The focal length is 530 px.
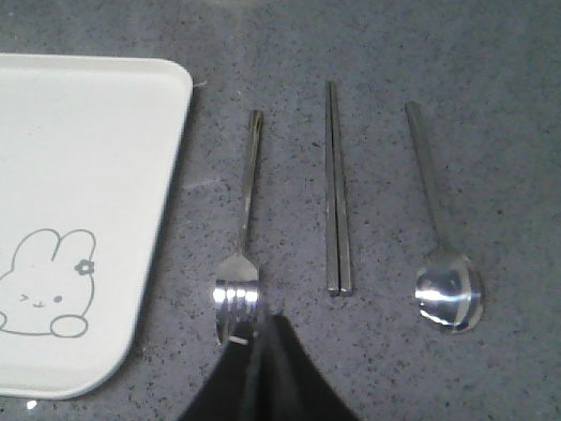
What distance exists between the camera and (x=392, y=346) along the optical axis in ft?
0.927

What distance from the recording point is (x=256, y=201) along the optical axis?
341 millimetres

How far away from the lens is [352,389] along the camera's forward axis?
26.8 centimetres

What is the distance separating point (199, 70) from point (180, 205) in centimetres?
13.8

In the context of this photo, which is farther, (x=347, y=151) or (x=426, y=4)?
(x=426, y=4)

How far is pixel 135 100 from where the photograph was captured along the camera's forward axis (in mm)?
397

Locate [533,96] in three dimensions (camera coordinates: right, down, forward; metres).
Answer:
(0.186, -0.084, 0.403)

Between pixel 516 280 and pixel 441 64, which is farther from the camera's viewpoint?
pixel 441 64

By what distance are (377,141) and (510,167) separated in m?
0.087

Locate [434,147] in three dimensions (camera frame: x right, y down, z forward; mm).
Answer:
(105, -43, 371)

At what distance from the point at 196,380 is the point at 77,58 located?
27.6cm

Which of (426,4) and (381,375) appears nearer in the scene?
(381,375)

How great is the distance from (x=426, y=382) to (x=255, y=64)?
10.80 inches

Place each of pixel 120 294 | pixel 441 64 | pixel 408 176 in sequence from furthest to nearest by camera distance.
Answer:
pixel 441 64 > pixel 408 176 > pixel 120 294

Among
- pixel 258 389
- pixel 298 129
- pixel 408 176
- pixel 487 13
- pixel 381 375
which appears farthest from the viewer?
pixel 487 13

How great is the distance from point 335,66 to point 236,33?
0.094m

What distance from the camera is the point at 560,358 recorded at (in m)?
0.280

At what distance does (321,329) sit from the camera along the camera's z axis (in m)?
0.288

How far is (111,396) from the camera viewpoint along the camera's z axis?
264 mm

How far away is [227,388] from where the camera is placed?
0.274ft

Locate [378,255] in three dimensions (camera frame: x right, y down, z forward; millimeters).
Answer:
(58, 27, 317)

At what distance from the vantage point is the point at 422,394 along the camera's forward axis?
26.7 cm

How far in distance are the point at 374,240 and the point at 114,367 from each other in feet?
0.541
